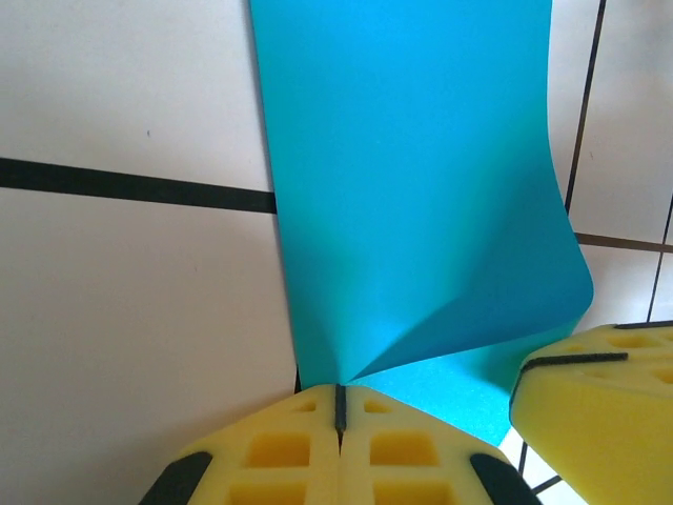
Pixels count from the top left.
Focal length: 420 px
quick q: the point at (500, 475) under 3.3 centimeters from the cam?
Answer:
nope
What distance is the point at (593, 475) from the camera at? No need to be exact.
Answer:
8 centimeters
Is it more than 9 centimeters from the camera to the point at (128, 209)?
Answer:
nope
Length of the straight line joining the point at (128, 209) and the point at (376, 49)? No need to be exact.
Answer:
6 centimeters
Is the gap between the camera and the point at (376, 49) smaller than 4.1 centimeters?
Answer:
nope
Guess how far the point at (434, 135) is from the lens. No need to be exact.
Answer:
10 centimeters
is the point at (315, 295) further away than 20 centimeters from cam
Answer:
nope
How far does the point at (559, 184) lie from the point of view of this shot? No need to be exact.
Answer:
14 centimeters
